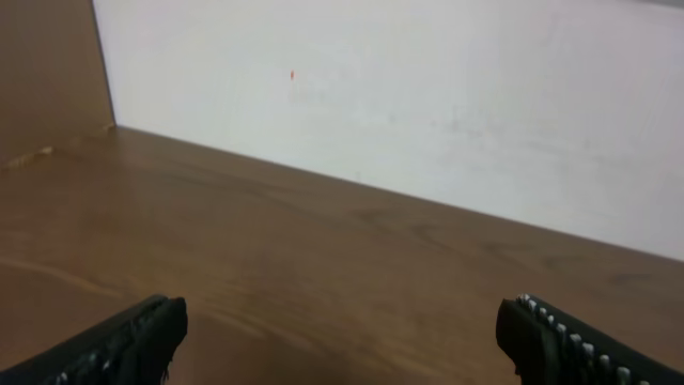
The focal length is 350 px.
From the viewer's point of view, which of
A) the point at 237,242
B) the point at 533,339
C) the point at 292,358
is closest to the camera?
the point at 533,339

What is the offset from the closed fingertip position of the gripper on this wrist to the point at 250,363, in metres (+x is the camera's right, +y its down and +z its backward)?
(-0.087, 0.126, -0.228)

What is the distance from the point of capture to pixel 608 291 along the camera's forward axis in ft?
1.643

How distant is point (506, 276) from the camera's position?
0.491 meters

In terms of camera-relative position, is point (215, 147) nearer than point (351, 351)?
No

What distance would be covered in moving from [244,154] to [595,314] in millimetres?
610

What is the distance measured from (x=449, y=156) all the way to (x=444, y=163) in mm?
14

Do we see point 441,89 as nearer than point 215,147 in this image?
Yes

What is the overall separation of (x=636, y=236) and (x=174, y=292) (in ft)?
2.390

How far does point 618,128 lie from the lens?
51.9cm

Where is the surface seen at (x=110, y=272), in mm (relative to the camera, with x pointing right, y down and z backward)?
(-261, 88, -384)

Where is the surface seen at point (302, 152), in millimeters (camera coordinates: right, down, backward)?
(-76, -74, -635)

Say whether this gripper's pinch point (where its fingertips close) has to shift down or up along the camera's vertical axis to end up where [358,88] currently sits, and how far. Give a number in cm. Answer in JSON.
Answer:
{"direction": "up", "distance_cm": 20.3}

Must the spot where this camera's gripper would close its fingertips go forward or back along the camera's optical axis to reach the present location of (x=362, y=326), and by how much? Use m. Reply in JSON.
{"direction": "forward", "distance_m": 0.283}

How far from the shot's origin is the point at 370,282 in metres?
0.437

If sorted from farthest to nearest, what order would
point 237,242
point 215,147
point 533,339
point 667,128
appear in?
point 215,147 > point 667,128 > point 237,242 > point 533,339

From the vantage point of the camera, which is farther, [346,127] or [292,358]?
[346,127]

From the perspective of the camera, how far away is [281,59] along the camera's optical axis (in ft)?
1.847

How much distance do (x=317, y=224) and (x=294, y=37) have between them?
0.293 metres

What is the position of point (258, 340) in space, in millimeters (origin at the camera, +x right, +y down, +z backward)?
(-86, 147, -345)

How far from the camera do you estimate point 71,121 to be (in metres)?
0.593

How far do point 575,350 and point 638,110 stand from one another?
0.596m

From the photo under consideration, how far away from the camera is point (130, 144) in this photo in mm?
626

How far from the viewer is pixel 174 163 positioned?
599mm

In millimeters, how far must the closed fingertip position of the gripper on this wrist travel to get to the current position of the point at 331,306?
316

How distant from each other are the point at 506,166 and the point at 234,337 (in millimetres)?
485

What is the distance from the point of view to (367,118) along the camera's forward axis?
582 mm
